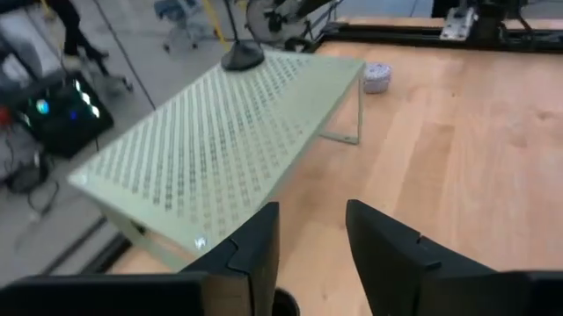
Let me know the depth of the surface at (247, 118). Measure in m. Digits only.
Answer: 0.320
which is nearer, the surface at (530, 89) or the surface at (51, 48)
Answer: surface at (530, 89)
Depth of the surface at (108, 82) from the viewer (m)? Digits only.
Answer: 2.450
distance from the surface at (137, 56) to the surface at (51, 48) (m)? Digits only.
Answer: 0.991
What's the depth of the surface at (244, 228) in this frame (m)? Digits only.
Answer: 0.081
What's the depth of the surface at (394, 114) in this frame (m)? Digits only.
Answer: 0.499
Camera distance of the surface at (137, 56) (m)? Digits only.
Answer: 3.219
